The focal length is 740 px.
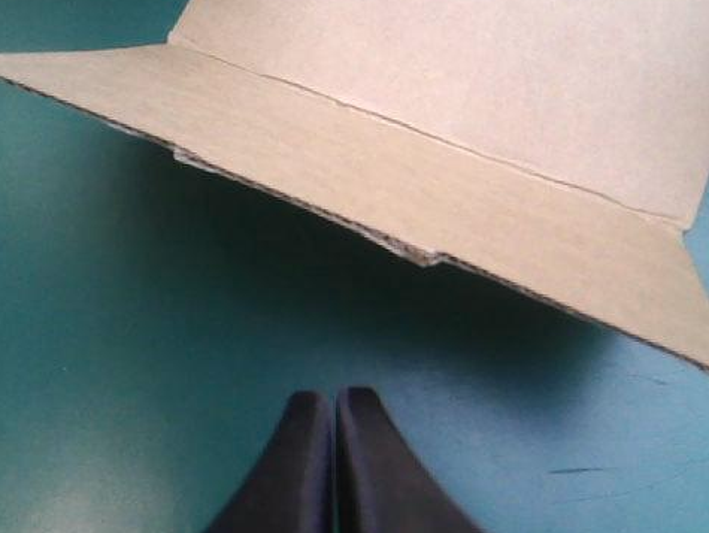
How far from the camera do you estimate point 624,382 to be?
0.699 ft

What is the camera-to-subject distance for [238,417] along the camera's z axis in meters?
0.215

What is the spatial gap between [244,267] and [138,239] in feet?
0.118

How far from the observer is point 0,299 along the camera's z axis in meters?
0.228

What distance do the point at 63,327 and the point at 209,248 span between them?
5.1 cm

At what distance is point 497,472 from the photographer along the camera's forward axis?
8.19 inches

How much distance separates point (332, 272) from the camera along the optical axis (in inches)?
8.88

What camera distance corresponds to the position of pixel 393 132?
0.761ft

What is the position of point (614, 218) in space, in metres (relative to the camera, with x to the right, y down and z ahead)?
(0.075, -0.014, 0.218)

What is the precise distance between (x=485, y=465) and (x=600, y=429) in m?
0.033

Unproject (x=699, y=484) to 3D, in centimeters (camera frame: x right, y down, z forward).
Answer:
(9.2, 5.8, 20.5)

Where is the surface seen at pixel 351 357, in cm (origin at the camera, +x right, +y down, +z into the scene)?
(-0.1, 2.7, 21.8)

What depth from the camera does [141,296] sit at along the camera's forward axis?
0.742 ft

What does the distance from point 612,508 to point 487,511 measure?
1.30 inches

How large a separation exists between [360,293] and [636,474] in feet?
0.296

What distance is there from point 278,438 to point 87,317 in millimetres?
146

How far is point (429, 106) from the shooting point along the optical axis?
0.782 ft

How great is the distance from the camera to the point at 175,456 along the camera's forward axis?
213 millimetres
